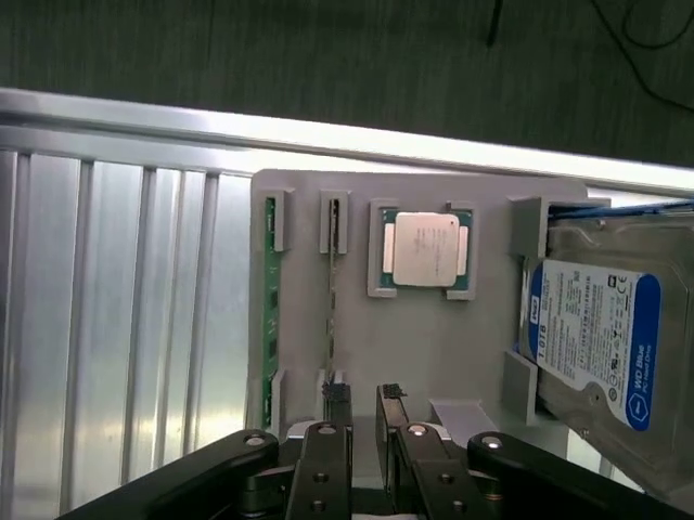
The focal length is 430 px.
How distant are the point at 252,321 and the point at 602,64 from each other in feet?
4.021

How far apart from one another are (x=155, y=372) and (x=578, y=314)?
252mm

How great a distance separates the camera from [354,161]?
0.270 m

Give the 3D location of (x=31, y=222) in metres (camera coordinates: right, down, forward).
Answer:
(-0.200, -0.027, 0.269)

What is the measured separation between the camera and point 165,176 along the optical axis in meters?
0.268

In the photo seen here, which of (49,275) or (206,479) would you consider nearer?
(206,479)

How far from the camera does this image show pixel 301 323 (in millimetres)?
265

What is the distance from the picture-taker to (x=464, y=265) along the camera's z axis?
252 millimetres

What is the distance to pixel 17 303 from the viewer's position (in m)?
0.274

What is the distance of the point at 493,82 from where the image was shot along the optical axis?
1085mm

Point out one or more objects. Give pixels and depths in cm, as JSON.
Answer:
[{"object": "blue-labelled hard drive", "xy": [596, 347], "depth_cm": 18.3}, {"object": "thinner-looking ram stick", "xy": [331, 294], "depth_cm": 26.0}, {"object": "grey holder", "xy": [434, 347], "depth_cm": 26.7}, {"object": "silver processor chip", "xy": [428, 249], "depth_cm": 25.0}]

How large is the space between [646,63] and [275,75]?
3.137 feet

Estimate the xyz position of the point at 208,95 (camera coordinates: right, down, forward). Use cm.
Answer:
(-34.7, -42.8, 107.3)

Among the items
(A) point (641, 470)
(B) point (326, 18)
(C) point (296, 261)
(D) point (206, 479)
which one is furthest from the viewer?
(B) point (326, 18)

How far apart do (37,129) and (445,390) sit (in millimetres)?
305

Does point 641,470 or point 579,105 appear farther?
point 579,105

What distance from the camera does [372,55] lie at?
1.074m

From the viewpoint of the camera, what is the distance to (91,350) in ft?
0.909
